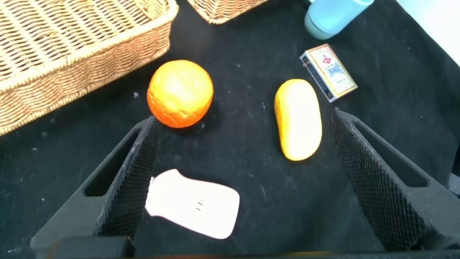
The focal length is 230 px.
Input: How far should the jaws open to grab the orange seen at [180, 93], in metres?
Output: Maybe 0.07 meters.
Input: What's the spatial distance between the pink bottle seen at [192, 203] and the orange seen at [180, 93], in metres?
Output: ~0.11 meters
